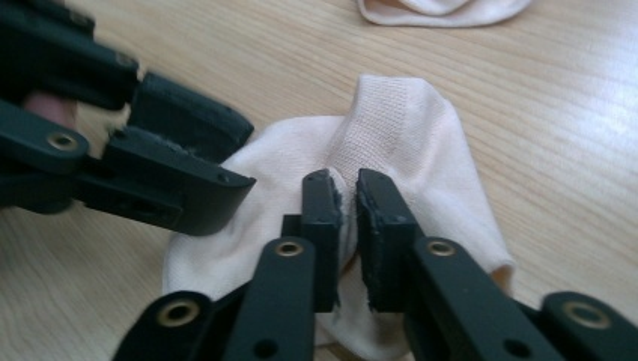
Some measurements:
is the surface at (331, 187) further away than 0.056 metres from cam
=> yes
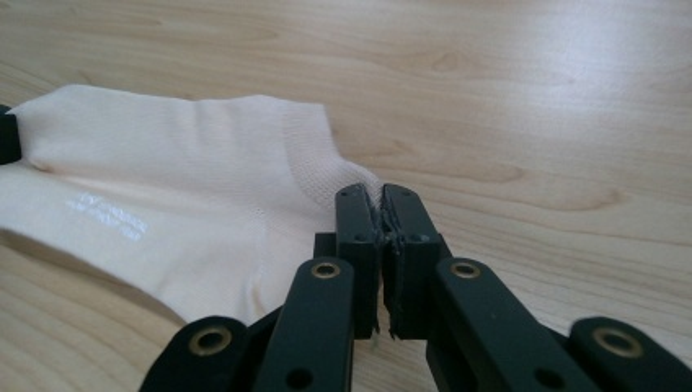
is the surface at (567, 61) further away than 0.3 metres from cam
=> no
